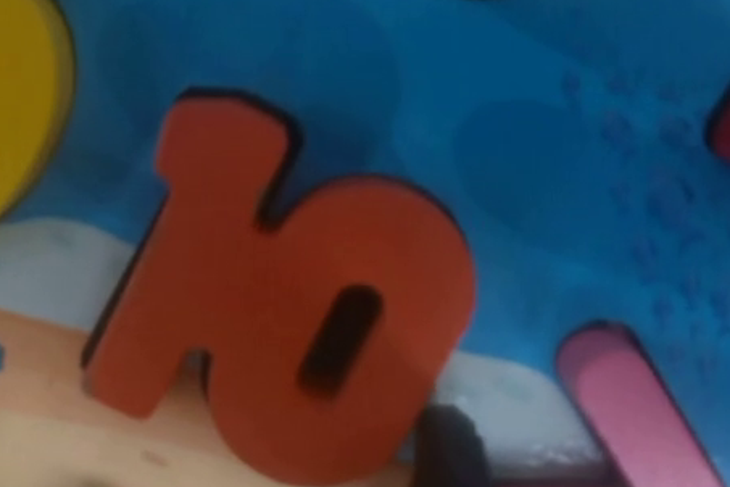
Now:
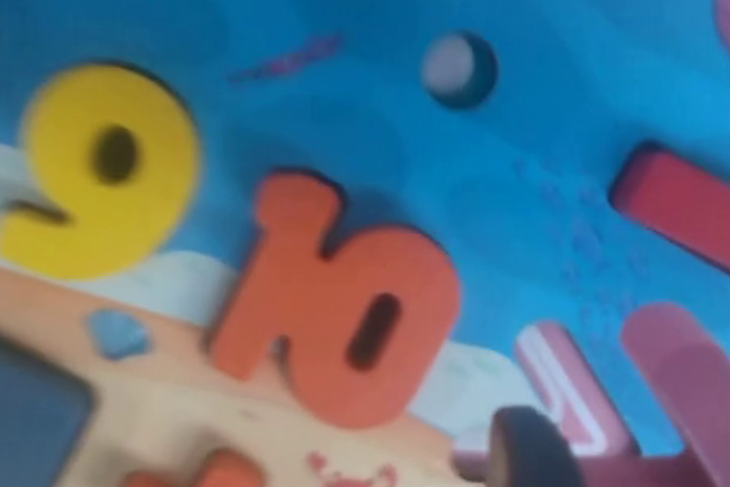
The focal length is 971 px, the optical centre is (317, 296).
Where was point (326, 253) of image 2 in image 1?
[267, 222]
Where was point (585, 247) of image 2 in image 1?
[663, 213]
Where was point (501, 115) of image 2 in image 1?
[543, 5]
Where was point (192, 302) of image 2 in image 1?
[64, 295]
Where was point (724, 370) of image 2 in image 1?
out of view
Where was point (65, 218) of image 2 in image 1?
out of view
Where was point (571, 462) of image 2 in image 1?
on the gripper
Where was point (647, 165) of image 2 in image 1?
out of view
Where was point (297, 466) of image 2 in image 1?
out of view
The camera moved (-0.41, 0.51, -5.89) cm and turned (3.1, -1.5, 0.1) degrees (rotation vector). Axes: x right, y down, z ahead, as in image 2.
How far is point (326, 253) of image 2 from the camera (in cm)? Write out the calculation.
Match in image 1: (267, 222)
Lens distortion: small
With the camera's turn undone = (267, 222) rotated by (-3.1, 1.5, -0.1) degrees = (292, 275)
Parallax in x = 292 - 326 = -34 px
Pixels from centre = 292 - 317 = -25 px
Depth = (focal length * move right - pixels from centre * move ahead) / parallax = (971 * (-0.41) - (-25) * (-5.89)) / (-34) = (-398.11 - 147.25) / (-34) = -545.36 / (-34) = 16.0 cm
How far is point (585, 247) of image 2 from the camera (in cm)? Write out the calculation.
Match in image 1: (663, 213)
Lens distortion: small
With the camera's turn undone = (663, 213) rotated by (-3.1, 1.5, -0.1) degrees = (691, 265)
Parallax in x = 691 - 585 = 106 px
Pixels from centre = 691 - 317 = 374 px
Depth = (focal length * move right - pixels from centre * move ahead) / parallax = (971 * (-0.41) - 374 * (-5.89)) / 106 = (-398.11 - (-2202.86)) / 106 = 1804.75 / 106 = 17.0 cm
